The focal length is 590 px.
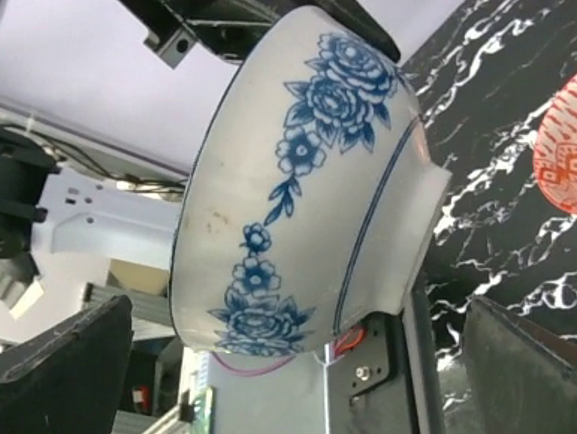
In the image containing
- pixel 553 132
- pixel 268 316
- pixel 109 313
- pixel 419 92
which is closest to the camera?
pixel 109 313

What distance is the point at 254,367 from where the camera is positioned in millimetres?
812

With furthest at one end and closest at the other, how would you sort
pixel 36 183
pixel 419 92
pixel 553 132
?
pixel 419 92
pixel 36 183
pixel 553 132

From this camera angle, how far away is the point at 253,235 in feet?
0.47

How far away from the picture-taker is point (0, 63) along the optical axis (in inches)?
30.91

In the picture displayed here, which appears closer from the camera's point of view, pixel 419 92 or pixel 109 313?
pixel 109 313

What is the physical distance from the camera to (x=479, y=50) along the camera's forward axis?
605mm

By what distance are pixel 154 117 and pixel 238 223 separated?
0.74 metres

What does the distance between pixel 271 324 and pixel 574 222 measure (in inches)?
13.95

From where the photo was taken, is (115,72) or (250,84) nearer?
(250,84)

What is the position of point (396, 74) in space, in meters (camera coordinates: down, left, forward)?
(-0.042, -0.032, 0.170)

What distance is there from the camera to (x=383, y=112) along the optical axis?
15.6 cm

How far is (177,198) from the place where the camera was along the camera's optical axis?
92.7cm

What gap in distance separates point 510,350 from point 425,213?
2.33 inches

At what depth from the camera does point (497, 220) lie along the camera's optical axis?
504mm

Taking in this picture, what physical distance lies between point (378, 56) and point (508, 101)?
1.361 feet

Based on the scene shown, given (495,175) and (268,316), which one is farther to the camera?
(495,175)

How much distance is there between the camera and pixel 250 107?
14.4 cm

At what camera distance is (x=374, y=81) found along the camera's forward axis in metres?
0.16

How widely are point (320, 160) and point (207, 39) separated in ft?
0.37

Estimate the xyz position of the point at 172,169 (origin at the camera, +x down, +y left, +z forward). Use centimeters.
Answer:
(-7.4, 18.2, 92.6)

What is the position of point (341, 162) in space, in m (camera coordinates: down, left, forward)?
(-0.014, -0.013, 0.147)

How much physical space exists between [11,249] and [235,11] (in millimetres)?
357
